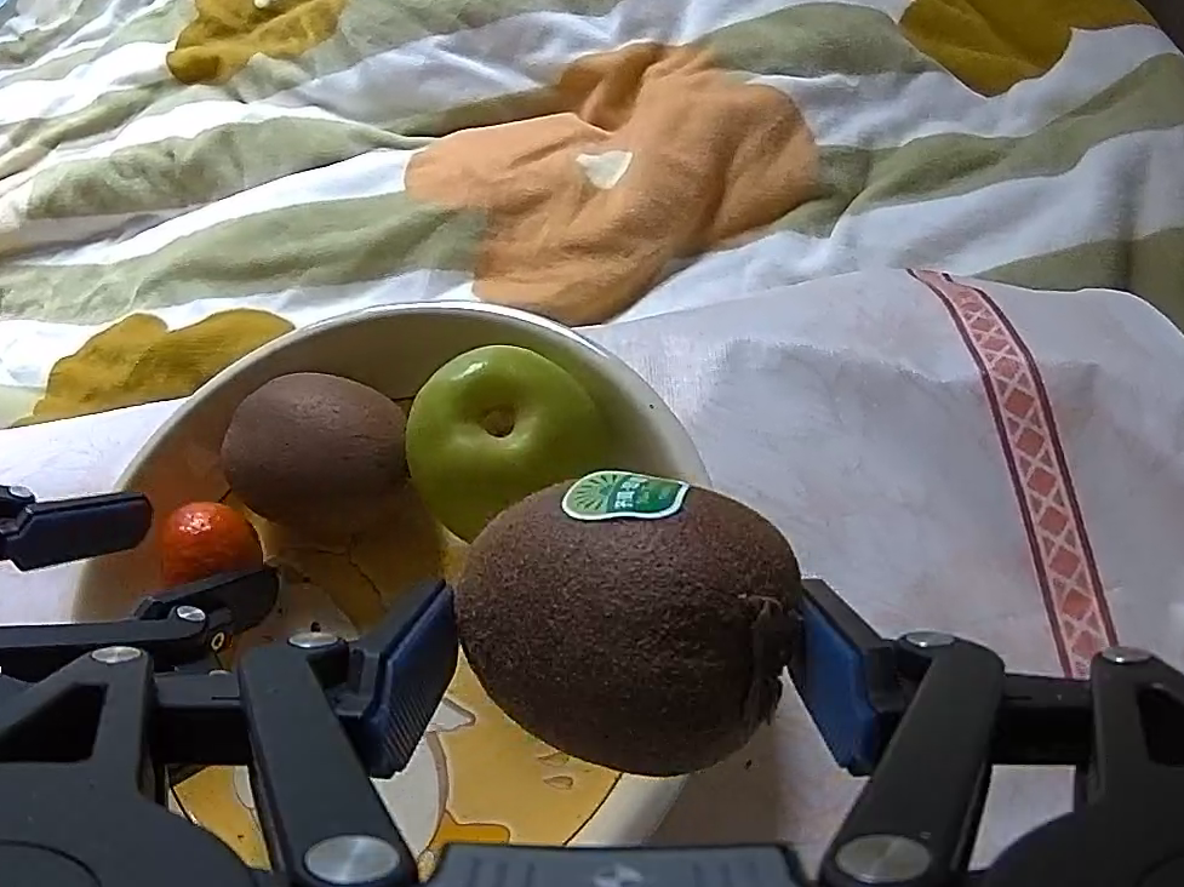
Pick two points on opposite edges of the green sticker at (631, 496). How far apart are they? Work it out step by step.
Real size ≈ 1.8 cm
Edges: (562, 496), (686, 496)
Apparent size = 686 − 562 = 124 px
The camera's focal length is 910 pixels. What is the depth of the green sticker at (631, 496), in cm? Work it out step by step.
Distance from the camera = focal length × real size / apparent size = 910 × 1.8 / 124 = 13.2 cm
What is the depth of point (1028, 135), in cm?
54.3
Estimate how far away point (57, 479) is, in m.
0.320
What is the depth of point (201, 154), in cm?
71.9
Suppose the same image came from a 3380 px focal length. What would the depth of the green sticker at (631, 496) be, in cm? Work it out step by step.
Distance from the camera = focal length × real size / apparent size = 3380 × 1.8 / 124 = 49.1 cm
